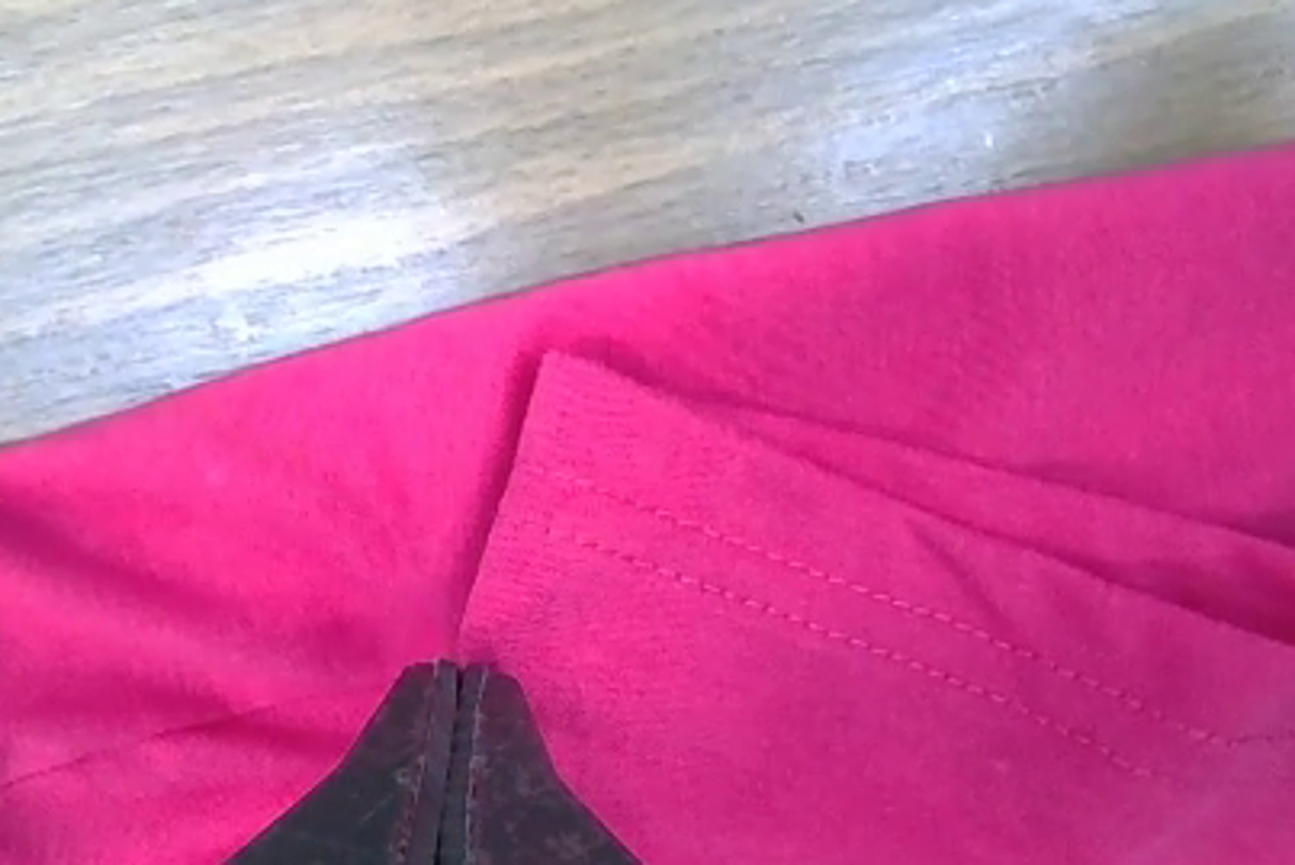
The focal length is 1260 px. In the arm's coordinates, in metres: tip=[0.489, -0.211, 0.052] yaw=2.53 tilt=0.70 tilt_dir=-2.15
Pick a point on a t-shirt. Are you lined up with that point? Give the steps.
T-shirt: at (1023, 554)
Where the gripper would land, going straight down: (470, 662)
Error right in the image ≈ 0.069 m
Error up in the image ≈ 0.014 m
Image right, in the arm's axes = (cos(yaw), sin(yaw)) = (cos(2.53), sin(2.53)) = (-0.819, 0.574)
Image up, in the arm's axes = (-sin(yaw), cos(yaw)) = (-0.574, -0.819)
Move = error right × image right + error up × image up = 0.069 × (-0.819, 0.574) + 0.014 × (-0.574, -0.819) = (-0.065, 0.028) m
Target = tip + move = (0.489, -0.211) + (-0.065, 0.028) = (0.424, -0.183) m
Length of the move = √((-0.065)² + 0.028²) = 0.071 m
Lined up (within 0.02 m)? 0.071 ≥ 0.02, so no
